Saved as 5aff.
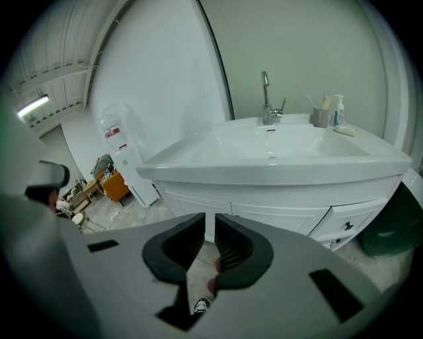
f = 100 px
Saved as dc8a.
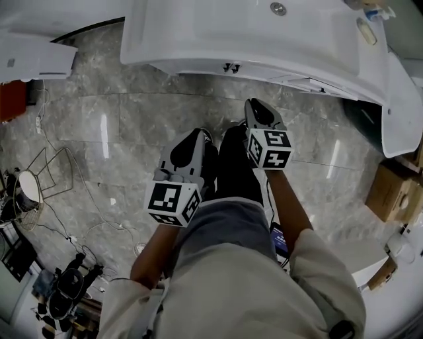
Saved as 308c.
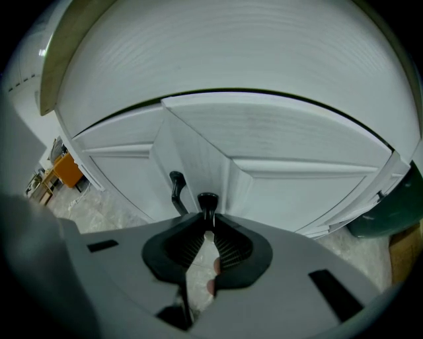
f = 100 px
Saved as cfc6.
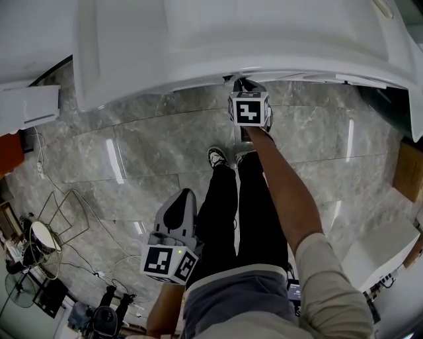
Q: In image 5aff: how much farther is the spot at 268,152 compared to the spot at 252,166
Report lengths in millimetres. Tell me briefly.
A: Approximately 301 mm.
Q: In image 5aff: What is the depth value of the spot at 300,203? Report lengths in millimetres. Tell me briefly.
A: 187 mm from the camera.
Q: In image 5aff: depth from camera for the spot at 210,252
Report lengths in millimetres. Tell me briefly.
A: Looks like 650 mm.
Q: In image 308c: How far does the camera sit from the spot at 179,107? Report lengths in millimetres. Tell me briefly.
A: The depth is 68 mm.
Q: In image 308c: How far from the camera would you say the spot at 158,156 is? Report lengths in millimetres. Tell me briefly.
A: Around 90 mm.
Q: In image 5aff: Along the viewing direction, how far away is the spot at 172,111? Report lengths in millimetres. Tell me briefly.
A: 711 mm or so.
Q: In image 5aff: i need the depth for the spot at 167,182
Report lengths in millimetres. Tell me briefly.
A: Maybe 344 mm.
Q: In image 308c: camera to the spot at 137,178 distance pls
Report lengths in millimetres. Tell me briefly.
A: That's 140 mm.
